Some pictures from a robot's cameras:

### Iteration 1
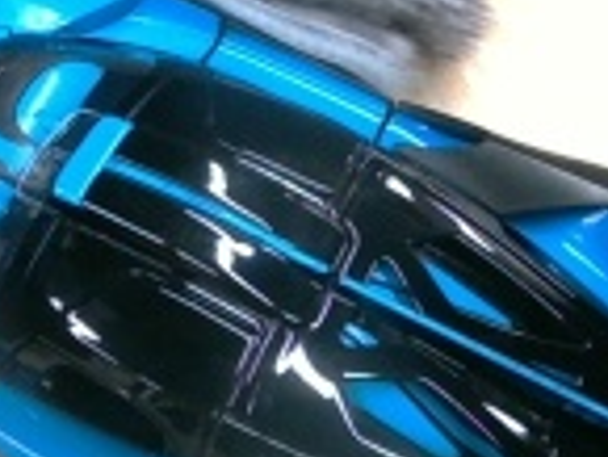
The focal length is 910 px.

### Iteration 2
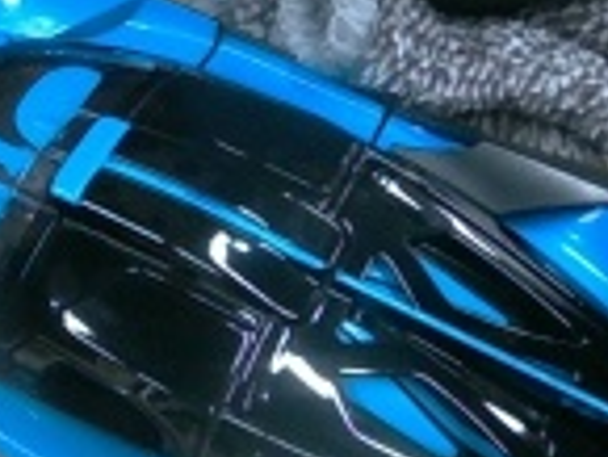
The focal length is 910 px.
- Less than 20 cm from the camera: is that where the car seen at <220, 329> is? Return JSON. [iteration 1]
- {"value": true}
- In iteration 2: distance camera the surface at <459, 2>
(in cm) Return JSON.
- {"value_cm": 12.0}
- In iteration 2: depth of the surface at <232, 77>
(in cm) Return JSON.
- {"value_cm": 10.9}
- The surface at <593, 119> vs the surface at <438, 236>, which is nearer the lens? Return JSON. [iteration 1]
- {"value": "surface at <438, 236>"}
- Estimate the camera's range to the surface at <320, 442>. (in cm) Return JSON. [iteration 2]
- {"value_cm": 8.9}
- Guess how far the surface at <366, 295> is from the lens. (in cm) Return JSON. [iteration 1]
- {"value_cm": 9.2}
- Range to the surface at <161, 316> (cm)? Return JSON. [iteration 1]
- {"value_cm": 9.1}
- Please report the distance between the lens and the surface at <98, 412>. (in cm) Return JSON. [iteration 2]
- {"value_cm": 9.2}
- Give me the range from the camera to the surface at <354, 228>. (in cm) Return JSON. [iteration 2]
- {"value_cm": 9.8}
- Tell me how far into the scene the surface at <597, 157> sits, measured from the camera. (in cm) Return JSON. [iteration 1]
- {"value_cm": 14.1}
